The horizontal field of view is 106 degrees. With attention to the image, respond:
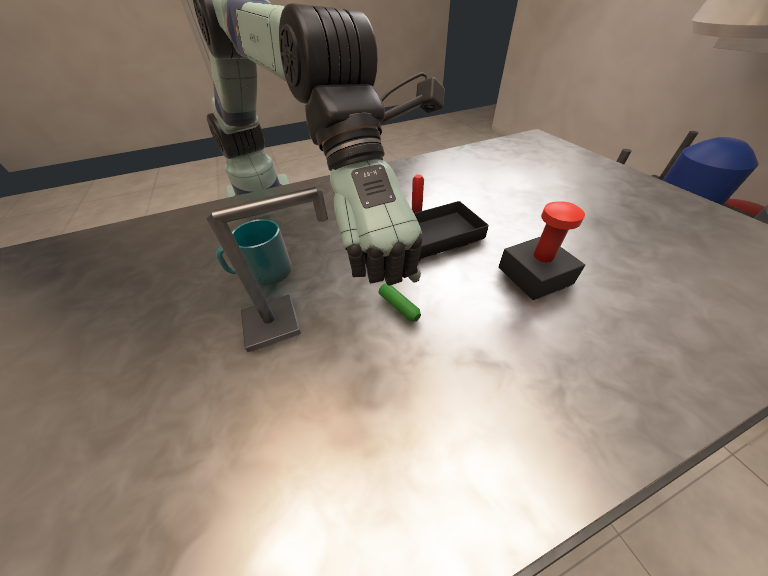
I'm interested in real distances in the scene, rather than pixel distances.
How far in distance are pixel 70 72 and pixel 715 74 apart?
5.249 m

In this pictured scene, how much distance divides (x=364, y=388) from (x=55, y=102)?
15.281 ft

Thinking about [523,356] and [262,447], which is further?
[523,356]

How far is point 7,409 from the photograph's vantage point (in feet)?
1.418

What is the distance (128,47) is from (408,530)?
4.547m

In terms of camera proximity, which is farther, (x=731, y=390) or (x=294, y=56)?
(x=731, y=390)

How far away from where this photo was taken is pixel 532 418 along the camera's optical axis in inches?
15.47

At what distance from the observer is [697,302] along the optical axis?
1.692 feet

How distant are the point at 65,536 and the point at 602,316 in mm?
787

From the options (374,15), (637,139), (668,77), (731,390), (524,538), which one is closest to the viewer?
(524,538)

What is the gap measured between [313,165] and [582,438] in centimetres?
313.5

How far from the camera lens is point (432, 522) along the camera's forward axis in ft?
1.057

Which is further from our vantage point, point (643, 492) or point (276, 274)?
point (276, 274)

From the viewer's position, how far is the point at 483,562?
29.8 cm

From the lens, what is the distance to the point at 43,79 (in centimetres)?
285.3

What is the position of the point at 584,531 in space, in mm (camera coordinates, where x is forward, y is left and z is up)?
(325, -223, -271)

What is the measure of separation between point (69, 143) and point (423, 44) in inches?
172.73

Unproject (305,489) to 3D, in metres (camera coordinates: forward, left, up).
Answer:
(0.348, 0.093, -0.240)

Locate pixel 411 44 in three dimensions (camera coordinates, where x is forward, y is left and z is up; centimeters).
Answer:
(386.9, -36.4, 322.2)

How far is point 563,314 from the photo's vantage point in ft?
1.672

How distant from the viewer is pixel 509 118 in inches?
124.66

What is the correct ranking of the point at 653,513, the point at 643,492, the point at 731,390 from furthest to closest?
the point at 653,513, the point at 731,390, the point at 643,492

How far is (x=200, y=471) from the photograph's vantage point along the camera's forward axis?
0.366 meters
